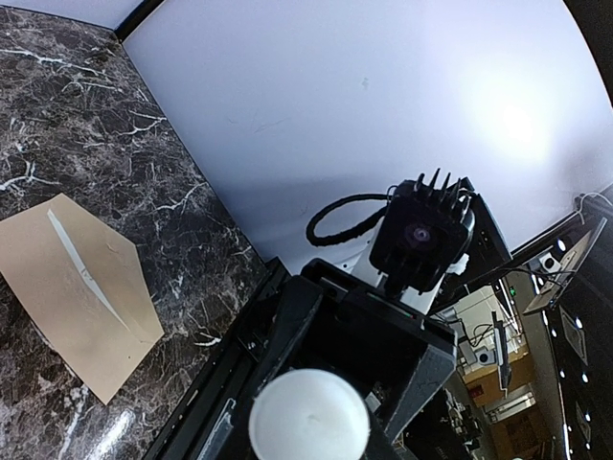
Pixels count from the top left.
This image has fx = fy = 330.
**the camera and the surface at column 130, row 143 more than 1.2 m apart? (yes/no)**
no

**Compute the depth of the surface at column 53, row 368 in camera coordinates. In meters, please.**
0.234 m

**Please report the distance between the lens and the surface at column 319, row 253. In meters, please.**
0.766 m

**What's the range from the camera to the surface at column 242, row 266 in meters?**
0.638 m

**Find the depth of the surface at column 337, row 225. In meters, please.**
0.745 m

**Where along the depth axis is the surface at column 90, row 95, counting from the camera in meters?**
0.463 m

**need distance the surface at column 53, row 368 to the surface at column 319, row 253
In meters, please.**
0.608 m

